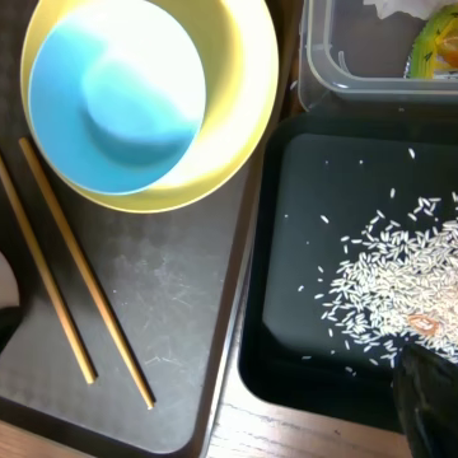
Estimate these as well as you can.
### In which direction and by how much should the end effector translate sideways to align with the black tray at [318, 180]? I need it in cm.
right: 8.8cm

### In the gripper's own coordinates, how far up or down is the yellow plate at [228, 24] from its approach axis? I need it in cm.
up: 8.0cm

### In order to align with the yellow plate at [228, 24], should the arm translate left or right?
right

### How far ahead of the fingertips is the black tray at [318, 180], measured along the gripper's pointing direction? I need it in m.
0.194m

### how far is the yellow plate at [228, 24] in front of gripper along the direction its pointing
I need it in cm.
23.3cm

